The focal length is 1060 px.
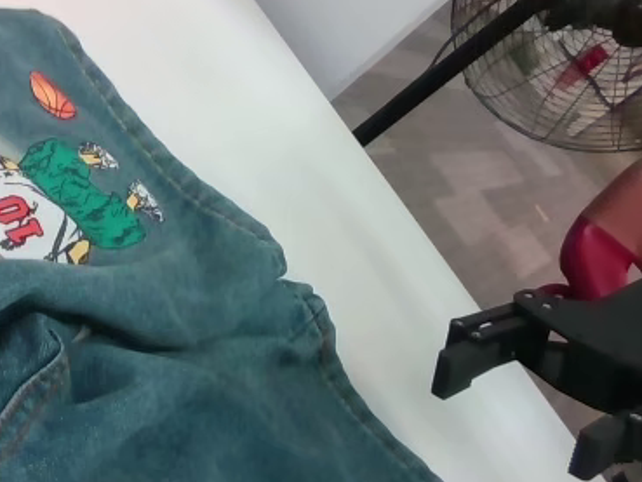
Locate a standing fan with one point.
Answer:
[601, 6]

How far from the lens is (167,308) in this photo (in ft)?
1.33

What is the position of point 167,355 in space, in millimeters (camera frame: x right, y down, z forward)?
(-59, 44, 401)

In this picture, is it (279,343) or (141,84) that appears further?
(141,84)

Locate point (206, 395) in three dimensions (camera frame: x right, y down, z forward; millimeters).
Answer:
(-44, 59, 402)

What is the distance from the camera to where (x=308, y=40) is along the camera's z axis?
3.128 feet

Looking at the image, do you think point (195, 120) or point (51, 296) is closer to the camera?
point (51, 296)

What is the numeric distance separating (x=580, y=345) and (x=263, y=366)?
13.3 cm

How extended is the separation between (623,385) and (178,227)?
0.666 feet

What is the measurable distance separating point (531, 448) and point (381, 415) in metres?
0.21

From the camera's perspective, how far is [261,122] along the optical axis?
0.72m

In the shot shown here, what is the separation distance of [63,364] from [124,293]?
54 mm

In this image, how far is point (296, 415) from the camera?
463 millimetres

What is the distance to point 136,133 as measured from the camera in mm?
516

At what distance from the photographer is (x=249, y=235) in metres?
0.50

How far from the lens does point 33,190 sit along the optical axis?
40.9cm

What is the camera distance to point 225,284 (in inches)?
18.42

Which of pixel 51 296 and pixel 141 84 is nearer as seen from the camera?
pixel 51 296
